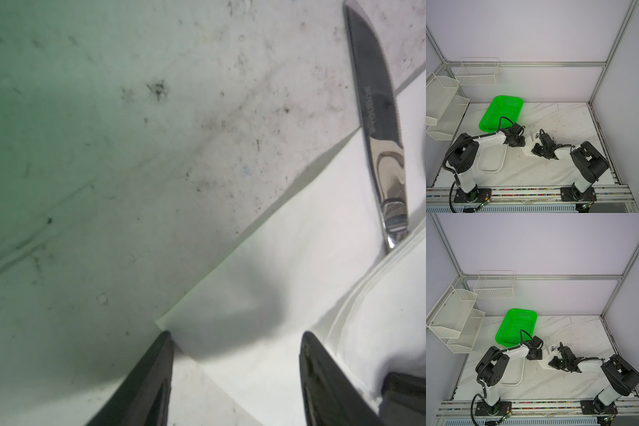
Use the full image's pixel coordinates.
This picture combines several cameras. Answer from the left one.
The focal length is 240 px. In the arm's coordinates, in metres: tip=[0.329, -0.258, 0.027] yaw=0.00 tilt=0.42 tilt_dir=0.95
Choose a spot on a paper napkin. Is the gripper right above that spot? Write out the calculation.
Paper napkin: at (273, 265)
Going straight down, the gripper lands at: (231, 331)
Gap right in the picture ≈ 0.018 m
Gap up in the picture ≈ 0.026 m
Picture right, in the arm's axes = (cos(yaw), sin(yaw)) = (cos(0.00), sin(0.00)) = (1.000, 0.000)
Picture up, in the arm's axes = (-sin(yaw), cos(yaw)) = (0.000, 1.000)
Move = gap right × picture right + gap up × picture up = 0.018 × (1.000, 0.000) + 0.026 × (0.000, 1.000) = (0.018, 0.026) m
Goal = tip + move = (0.329, -0.258) + (0.018, 0.026) = (0.347, -0.232) m
Length of the move = √(0.018² + 0.026²) = 0.032 m
Lined up (within 0.02 m)? 0.032 ≥ 0.02, so no
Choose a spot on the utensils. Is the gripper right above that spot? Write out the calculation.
Utensils: at (380, 121)
Going straight down, the gripper lands at: (231, 331)
Gap right in the picture ≈ 0.066 m
Gap up in the picture ≈ 0.085 m
Picture right, in the arm's axes = (cos(yaw), sin(yaw)) = (cos(0.00), sin(0.00)) = (1.000, 0.000)
Picture up, in the arm's axes = (-sin(yaw), cos(yaw)) = (0.000, 1.000)
Move = gap right × picture right + gap up × picture up = 0.066 × (1.000, 0.000) + 0.085 × (0.000, 1.000) = (0.066, 0.085) m
Goal = tip + move = (0.329, -0.258) + (0.066, 0.085) = (0.395, -0.173) m
Length of the move = √(0.066² + 0.085²) = 0.108 m
Lined up (within 0.02 m)? 0.108 ≥ 0.02, so no
